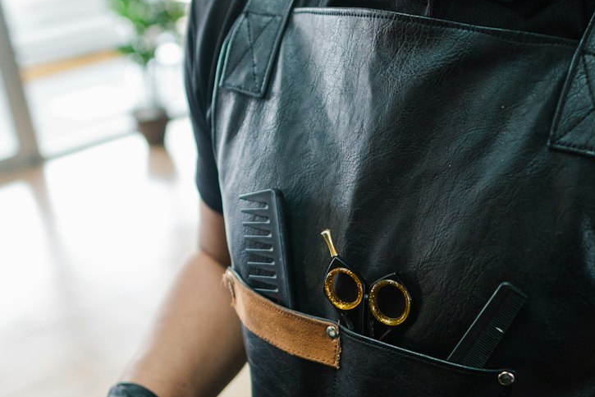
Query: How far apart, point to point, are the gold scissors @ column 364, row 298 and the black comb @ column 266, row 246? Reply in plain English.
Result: Roughly 0.102 metres in a straight line.
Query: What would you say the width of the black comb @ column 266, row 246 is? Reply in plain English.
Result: That'd be about 0.033 metres.
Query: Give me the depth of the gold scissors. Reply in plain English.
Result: It's about 0.841 metres away.
